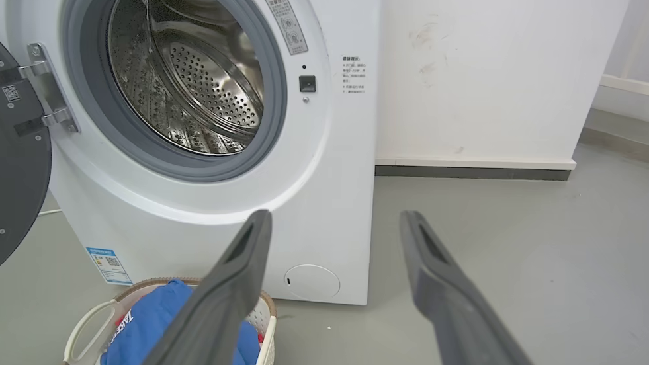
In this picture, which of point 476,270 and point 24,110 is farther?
point 476,270

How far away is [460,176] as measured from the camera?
1134 millimetres

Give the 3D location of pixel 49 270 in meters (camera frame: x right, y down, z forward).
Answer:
(-0.735, 0.233, 0.850)

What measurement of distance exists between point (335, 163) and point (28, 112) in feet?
1.54

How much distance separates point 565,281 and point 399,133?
24.39 inches

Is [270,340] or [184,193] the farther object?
[184,193]

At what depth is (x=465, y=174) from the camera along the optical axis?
112.8 cm

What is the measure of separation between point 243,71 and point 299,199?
1.528ft

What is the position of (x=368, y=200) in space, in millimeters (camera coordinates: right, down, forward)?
(71, 29, 529)

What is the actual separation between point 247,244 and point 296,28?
393 mm

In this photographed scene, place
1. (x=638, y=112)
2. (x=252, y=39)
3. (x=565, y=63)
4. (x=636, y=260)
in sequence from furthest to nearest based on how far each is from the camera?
(x=638, y=112) → (x=565, y=63) → (x=636, y=260) → (x=252, y=39)

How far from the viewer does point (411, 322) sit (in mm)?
666

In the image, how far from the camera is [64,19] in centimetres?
46.5

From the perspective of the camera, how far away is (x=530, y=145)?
3.442 ft

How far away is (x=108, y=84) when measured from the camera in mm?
557

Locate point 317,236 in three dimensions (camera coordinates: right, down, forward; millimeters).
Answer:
(-13, 96, 582)

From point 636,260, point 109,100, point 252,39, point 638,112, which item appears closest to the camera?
point 252,39

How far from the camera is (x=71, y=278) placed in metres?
0.82

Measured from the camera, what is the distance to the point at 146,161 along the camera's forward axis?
0.57 metres

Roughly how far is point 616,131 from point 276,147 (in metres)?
1.51

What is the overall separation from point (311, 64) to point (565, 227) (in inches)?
34.75

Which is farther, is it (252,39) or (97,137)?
(97,137)

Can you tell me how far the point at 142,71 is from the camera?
80.7cm
